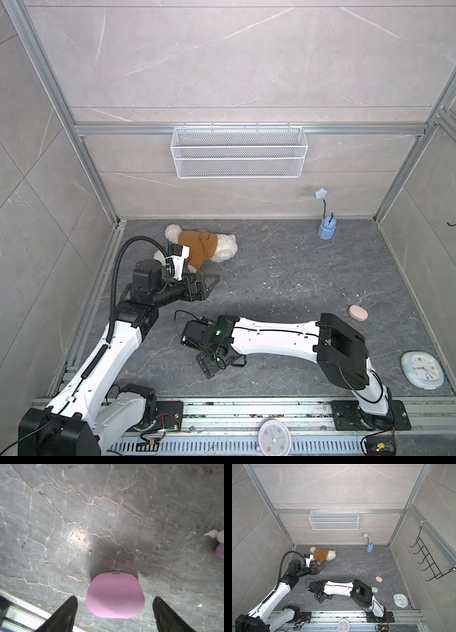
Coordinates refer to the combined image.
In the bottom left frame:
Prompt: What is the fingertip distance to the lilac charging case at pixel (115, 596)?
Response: 0.9 centimetres.

